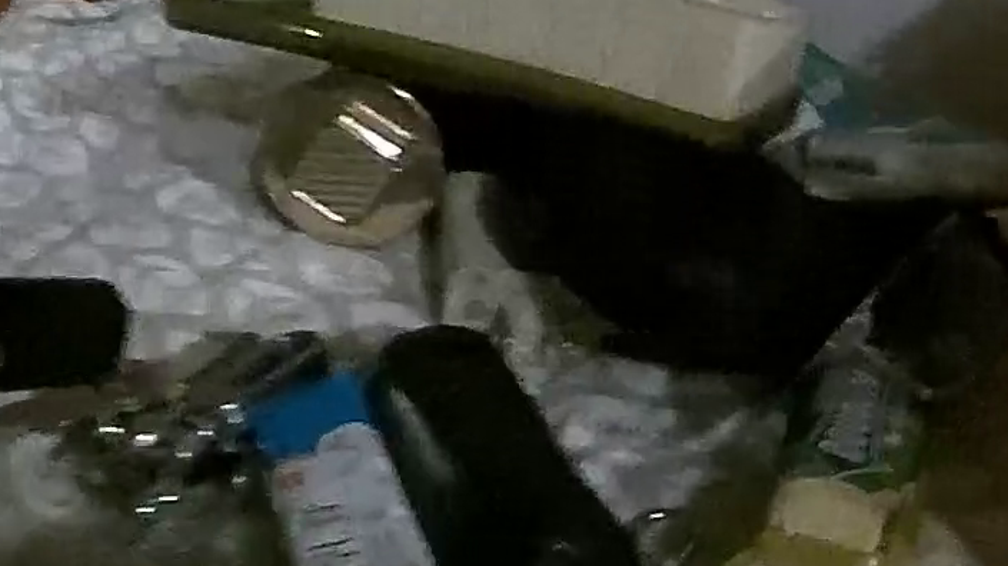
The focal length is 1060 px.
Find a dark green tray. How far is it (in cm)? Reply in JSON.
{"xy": [469, 60], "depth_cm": 23.1}
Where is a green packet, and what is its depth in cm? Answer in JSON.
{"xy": [825, 518], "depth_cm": 15.8}
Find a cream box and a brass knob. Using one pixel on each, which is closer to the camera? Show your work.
Cream box: at (542, 10), depth ≈ 22.1 cm
Brass knob: at (349, 162), depth ≈ 25.2 cm
Compare the depths: 22.1 < 25.2
Closer: cream box
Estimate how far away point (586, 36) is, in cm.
21.8
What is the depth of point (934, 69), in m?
0.308
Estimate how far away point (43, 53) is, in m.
0.386
